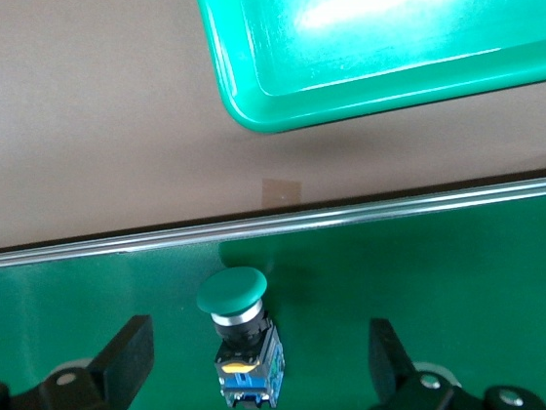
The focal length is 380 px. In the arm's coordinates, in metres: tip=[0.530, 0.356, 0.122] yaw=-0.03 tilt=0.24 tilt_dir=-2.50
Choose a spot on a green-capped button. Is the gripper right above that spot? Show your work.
Green-capped button: at (231, 291)
Where the gripper would land: (287, 269)
Offset right in the image ≈ -0.028 m
Offset up in the image ≈ -0.006 m
Image right, in the arm's axes = (cos(yaw), sin(yaw)) = (cos(-0.03), sin(-0.03)) = (1.000, -0.030)
Image up, in the arm's axes = (-sin(yaw), cos(yaw)) = (0.030, 1.000)
Move = offset right · image right + offset up · image up = -0.028 · (1.000, -0.030) + (-0.006) · (0.030, 1.000) = (-0.028, -0.005) m
Goal = tip + move = (0.530, 0.356) + (-0.028, -0.005) = (0.502, 0.351) m
Length of the move = √((-0.028)² + (-0.005)²) = 0.028 m
Lined up (within 0.02 m)? 0.028 ≥ 0.02, so no
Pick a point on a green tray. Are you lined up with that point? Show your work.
Green tray: at (320, 40)
Where the gripper would land: (287, 269)
Offset right in the image ≈ 0.011 m
Offset up in the image ≈ 0.130 m
Image right, in the arm's axes = (cos(yaw), sin(yaw)) = (cos(-0.03), sin(-0.03)) = (1.000, -0.030)
Image up, in the arm's axes = (-sin(yaw), cos(yaw)) = (0.030, 1.000)
Move = offset right · image right + offset up · image up = 0.011 · (1.000, -0.030) + 0.130 · (0.030, 1.000) = (0.015, 0.130) m
Goal = tip + move = (0.530, 0.356) + (0.015, 0.130) = (0.545, 0.486) m
Length of the move = √(0.015² + 0.130²) = 0.131 m
Lined up (within 0.02 m)? 0.131 ≥ 0.02, so no
